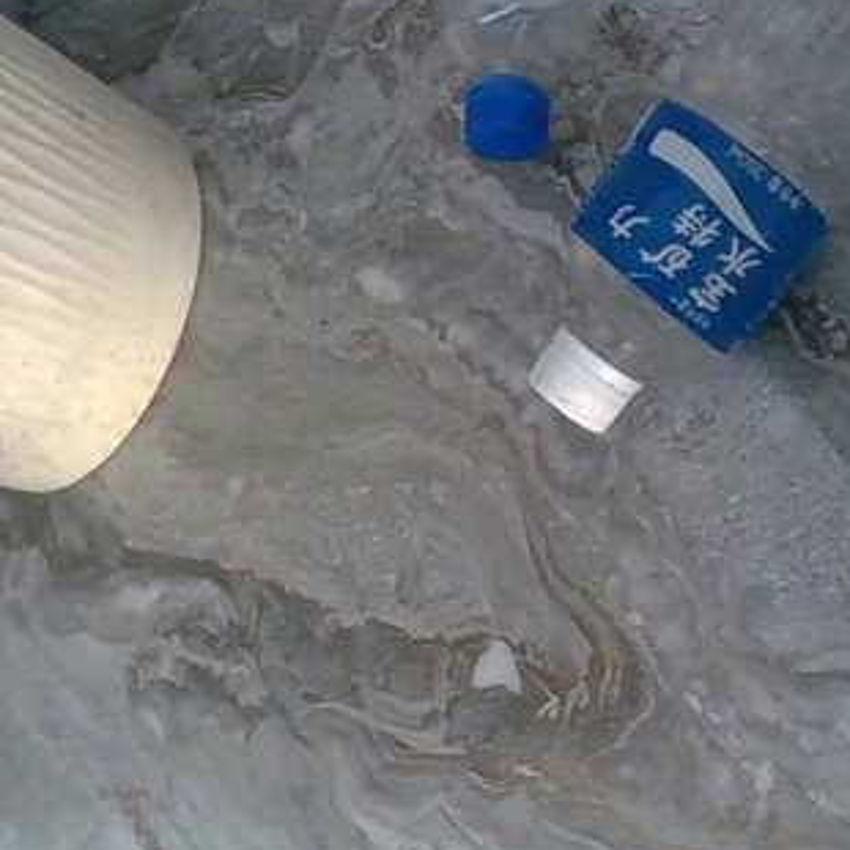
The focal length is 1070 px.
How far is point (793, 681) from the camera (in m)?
0.307
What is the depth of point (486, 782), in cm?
36.8
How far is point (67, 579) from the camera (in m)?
0.567
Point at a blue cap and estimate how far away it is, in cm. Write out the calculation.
Location: (503, 105)
Edge pixels: (464, 117), (549, 117)
Span in the image = 549 - 464 = 85 px
Real span ~ 3.0 cm
Depth = focal length * real span / span in the image = 1070 * 3.0 / 85 = 37.8 cm
